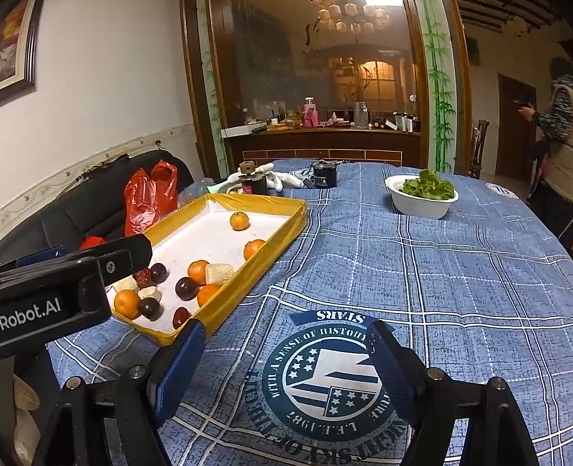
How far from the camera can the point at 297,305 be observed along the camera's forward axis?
0.817 feet

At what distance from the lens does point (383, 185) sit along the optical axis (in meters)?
0.555

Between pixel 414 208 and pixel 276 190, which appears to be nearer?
pixel 414 208

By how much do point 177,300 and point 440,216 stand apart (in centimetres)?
44.5

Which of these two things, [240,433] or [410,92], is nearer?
[240,433]

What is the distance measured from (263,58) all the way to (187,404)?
1.780 meters

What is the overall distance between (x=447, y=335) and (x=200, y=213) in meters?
0.471

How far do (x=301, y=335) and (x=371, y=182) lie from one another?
47.2cm

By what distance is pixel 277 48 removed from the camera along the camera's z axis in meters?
1.263

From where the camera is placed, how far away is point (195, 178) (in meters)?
1.890

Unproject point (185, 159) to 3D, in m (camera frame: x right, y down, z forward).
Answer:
(-0.797, -0.599, 1.772)

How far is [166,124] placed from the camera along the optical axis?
1554 millimetres

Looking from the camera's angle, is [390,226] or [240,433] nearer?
[240,433]

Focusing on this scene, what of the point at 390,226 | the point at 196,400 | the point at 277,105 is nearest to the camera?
the point at 196,400

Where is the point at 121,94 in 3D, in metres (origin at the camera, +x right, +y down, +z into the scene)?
(-1.066, -0.944, 1.134)

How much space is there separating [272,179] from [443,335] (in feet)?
1.583

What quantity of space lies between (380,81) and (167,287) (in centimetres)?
145.3

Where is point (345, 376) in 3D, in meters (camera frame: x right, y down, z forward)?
(0.049, 0.116, 0.171)

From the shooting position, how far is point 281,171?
2.433 feet

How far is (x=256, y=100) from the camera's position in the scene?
1.516 m

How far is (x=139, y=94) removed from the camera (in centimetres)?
126.4

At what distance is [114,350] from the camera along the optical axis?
0.637 feet

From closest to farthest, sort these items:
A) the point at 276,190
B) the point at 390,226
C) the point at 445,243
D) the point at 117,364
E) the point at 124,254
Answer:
the point at 124,254
the point at 117,364
the point at 445,243
the point at 390,226
the point at 276,190
